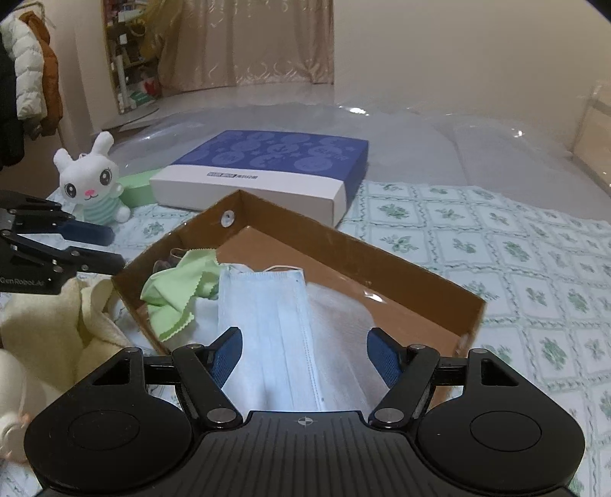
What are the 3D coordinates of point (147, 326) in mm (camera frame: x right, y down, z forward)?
(-157, 63, 254)

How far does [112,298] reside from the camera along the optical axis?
31.8cm

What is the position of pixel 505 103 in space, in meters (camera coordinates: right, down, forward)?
(0.849, -0.677, 0.836)

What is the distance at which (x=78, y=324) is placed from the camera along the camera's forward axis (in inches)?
9.96

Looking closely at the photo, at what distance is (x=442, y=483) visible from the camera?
1.38 inches

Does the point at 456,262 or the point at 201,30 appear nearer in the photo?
the point at 456,262

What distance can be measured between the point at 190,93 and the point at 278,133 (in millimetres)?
1636

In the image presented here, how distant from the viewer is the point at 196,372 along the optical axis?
74 millimetres

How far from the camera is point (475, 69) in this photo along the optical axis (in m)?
0.787

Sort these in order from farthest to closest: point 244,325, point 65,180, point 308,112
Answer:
point 308,112 > point 65,180 > point 244,325

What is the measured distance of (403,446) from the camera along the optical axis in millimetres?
46

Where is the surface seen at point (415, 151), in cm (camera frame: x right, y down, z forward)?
(27.6, -27.7, 62.8)

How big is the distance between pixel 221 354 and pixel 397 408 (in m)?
0.070

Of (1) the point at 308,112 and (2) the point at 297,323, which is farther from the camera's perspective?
(1) the point at 308,112

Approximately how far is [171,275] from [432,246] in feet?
1.076

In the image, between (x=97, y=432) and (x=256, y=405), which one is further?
(x=256, y=405)

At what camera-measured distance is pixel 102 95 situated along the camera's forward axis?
1.219 metres

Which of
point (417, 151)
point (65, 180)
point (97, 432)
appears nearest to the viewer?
point (97, 432)

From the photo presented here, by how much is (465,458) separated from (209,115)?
3.893 feet

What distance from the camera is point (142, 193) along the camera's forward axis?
490 mm

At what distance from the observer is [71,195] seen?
0.374 metres

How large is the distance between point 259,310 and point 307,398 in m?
0.098

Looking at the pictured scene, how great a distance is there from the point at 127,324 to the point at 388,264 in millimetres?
313
